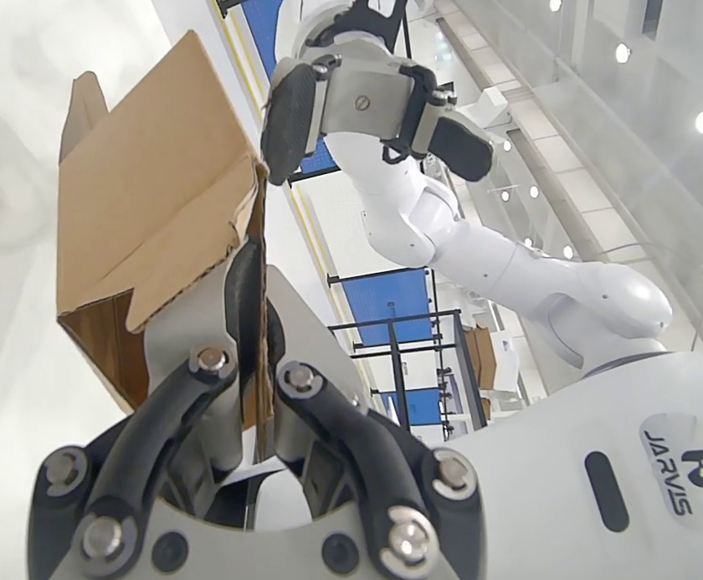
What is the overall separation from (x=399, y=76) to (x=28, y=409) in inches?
12.12

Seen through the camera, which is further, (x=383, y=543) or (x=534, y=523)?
(x=534, y=523)

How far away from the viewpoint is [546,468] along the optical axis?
1.486ft

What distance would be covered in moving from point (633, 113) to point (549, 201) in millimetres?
1267

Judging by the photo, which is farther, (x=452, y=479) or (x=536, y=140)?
(x=536, y=140)

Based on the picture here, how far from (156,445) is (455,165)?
220mm

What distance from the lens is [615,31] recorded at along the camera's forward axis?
177.04 inches

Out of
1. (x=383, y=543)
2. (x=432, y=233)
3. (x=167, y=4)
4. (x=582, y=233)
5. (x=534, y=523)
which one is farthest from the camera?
(x=582, y=233)

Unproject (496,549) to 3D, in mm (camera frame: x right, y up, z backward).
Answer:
(145, -262, -444)

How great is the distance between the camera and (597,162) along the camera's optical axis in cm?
537.5

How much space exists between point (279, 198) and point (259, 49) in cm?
109.9

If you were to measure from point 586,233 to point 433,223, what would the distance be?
5.328 metres

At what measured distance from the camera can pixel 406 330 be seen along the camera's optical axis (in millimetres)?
3727

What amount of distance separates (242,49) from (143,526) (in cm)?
327.2

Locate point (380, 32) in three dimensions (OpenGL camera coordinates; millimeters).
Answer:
(22, 183, -283)

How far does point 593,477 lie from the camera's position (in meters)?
0.423

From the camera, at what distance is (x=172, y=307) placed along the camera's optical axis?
96mm

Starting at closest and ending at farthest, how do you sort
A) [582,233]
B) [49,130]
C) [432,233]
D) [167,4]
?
1. [49,130]
2. [432,233]
3. [167,4]
4. [582,233]

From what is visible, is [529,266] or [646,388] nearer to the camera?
[646,388]

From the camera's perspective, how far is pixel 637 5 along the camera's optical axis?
13.449ft

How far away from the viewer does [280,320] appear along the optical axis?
10.4 cm

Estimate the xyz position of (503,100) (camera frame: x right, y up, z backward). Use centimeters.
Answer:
(206.3, 258.9, -584.6)

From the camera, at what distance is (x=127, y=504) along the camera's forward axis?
0.187ft
